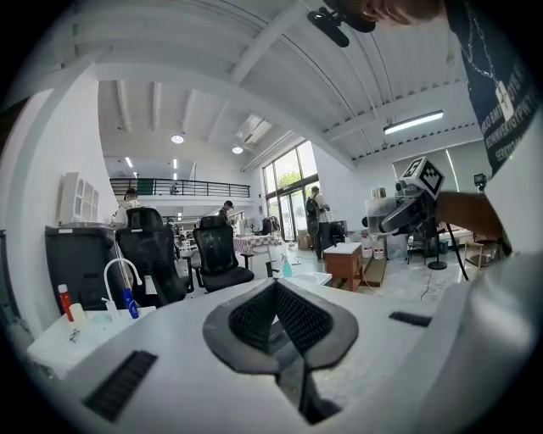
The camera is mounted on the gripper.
(1) What's the range from the camera to the point at (308, 147)?
Solution: Around 510 cm.
(2) What's the range from the camera to the point at (384, 159)?
Solution: Around 284 cm.
(3) What's the range from the camera to the point at (316, 220)?
Solution: Around 264 cm.
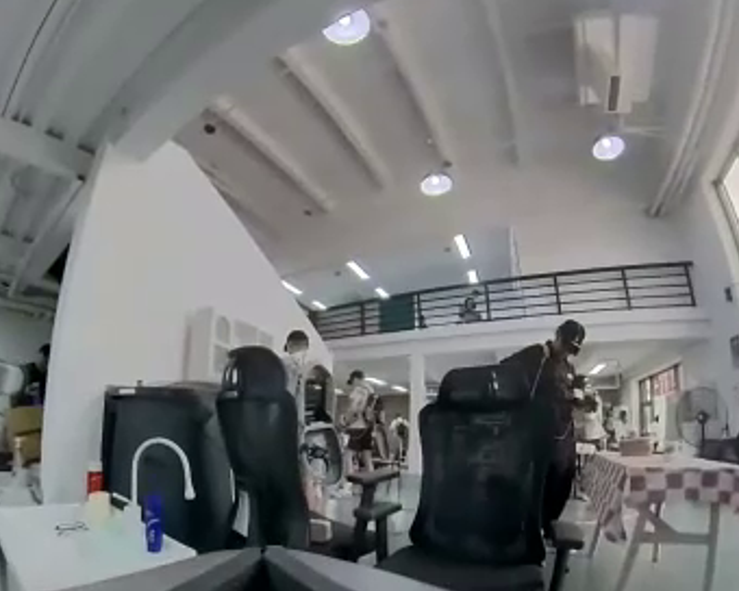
(4) What's the range from the camera to the point at (259, 253)?
Solution: Around 402 cm.
(5) What's the range from the camera to the point at (27, 437)?
Solution: Around 142 cm.
(6) What's the range from the camera to the point at (129, 507)?
Solution: Around 70 cm.
